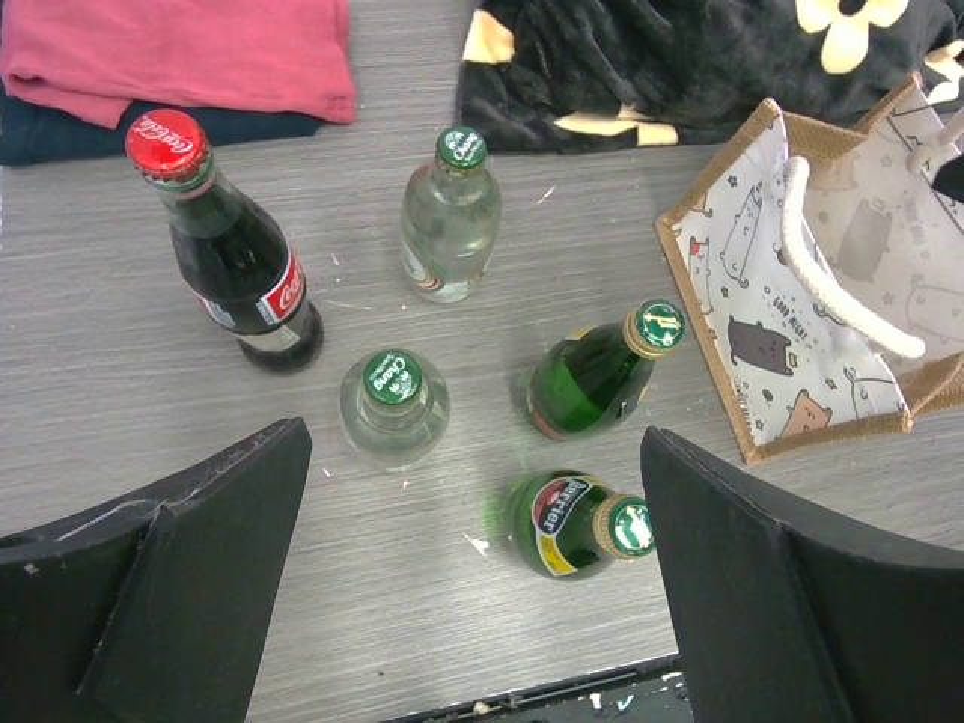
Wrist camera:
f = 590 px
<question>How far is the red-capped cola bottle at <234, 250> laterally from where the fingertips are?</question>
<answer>left by 112 millimetres</answer>
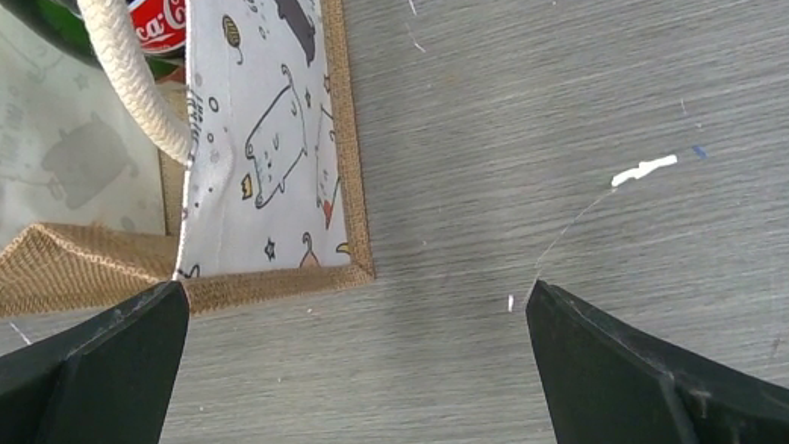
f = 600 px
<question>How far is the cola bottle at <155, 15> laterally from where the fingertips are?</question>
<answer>left by 76 millimetres</answer>
